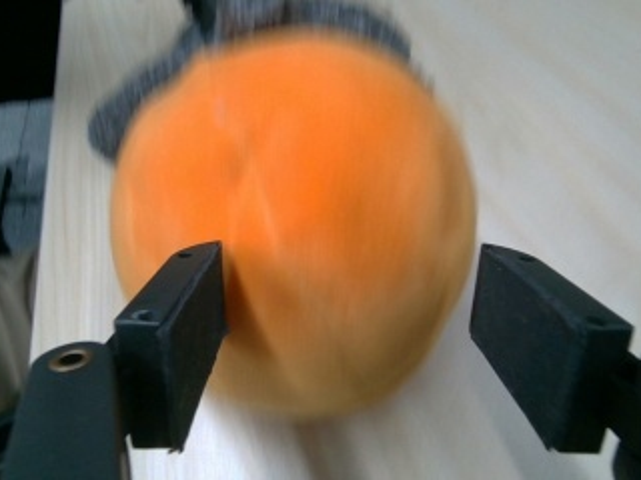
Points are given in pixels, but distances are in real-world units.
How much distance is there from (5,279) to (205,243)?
294 mm

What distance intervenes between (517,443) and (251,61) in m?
0.152

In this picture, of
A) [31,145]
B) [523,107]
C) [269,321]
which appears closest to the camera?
[269,321]

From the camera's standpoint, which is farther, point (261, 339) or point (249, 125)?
point (249, 125)

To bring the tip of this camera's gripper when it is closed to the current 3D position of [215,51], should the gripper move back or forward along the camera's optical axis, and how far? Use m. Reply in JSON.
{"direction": "forward", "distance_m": 0.049}

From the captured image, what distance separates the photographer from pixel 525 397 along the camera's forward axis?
81mm

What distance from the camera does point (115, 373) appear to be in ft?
0.197

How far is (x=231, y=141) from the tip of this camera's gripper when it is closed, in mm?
47

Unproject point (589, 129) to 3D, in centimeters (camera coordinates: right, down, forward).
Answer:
(14.8, -6.1, 24.3)

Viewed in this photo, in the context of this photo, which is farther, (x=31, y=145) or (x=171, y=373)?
(x=31, y=145)

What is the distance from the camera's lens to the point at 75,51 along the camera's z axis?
1.141ft

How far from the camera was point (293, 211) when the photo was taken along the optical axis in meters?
0.111

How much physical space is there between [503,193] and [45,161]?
148.3 cm

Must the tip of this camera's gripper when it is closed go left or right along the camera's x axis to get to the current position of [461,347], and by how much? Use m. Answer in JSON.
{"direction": "right", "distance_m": 0.050}

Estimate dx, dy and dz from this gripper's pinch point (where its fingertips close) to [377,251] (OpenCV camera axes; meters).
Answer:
(0.010, -0.004, 0.005)

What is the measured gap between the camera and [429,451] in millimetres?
149

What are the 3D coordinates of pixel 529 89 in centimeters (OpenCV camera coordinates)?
(12.7, -9.2, 26.9)

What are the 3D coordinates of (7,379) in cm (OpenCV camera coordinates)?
(-20.5, 9.1, 27.5)

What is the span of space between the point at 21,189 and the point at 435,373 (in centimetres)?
145.1

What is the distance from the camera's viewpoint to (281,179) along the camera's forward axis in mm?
116

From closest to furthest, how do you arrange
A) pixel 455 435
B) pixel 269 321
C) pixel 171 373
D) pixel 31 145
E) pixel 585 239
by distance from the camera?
pixel 171 373 < pixel 269 321 < pixel 455 435 < pixel 585 239 < pixel 31 145

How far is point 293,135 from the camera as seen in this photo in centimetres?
12.0

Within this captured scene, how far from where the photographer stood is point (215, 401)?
0.164 metres

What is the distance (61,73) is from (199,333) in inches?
13.38

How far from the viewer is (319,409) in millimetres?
127

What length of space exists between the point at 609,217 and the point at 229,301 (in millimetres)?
190

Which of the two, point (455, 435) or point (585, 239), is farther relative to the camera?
point (585, 239)
